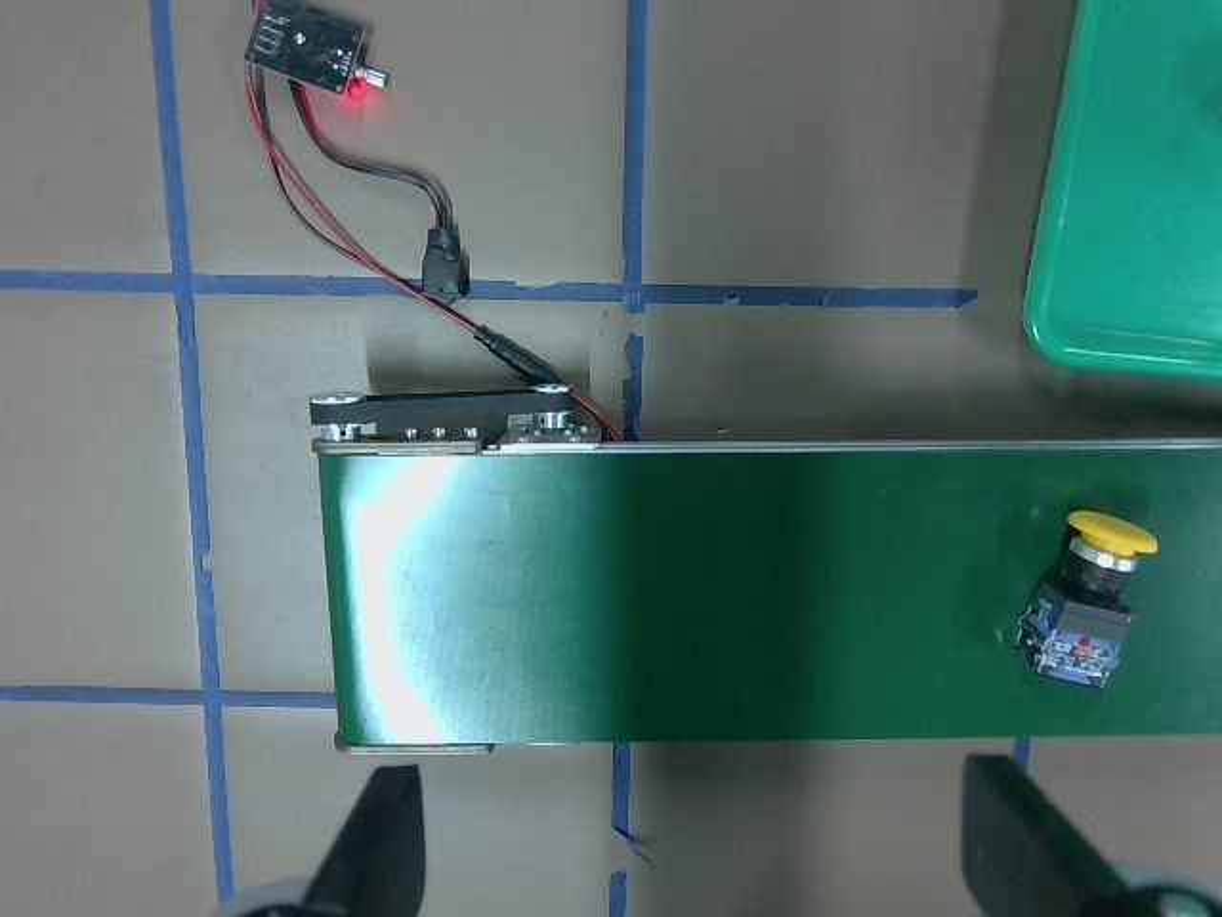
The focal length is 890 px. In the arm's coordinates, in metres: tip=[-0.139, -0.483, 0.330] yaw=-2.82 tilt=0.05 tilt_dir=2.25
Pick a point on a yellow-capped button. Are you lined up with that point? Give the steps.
Yellow-capped button: pixel (1114, 535)
Spot straight below the gripper: (636, 493)
Offset right in the picture ≈ 0.221 m
Offset up in the picture ≈ -0.022 m
Picture right, in the arm's axes = (cos(yaw), sin(yaw)) = (cos(-2.82), sin(-2.82)) = (-0.949, -0.316)
Picture up, in the arm's axes = (-sin(yaw), cos(yaw)) = (0.316, -0.949)
Move = offset right * picture right + offset up * picture up = 0.221 * (-0.949, -0.316) + (-0.022) * (0.316, -0.949) = (-0.217, -0.049) m
Target = tip + move = (-0.139, -0.483) + (-0.217, -0.049) = (-0.356, -0.532) m
Distance to move = sqrt((-0.217)^2 + (-0.049)^2) = 0.222 m
Lined up (within 0.02 m)? 0.222 >= 0.02, so no
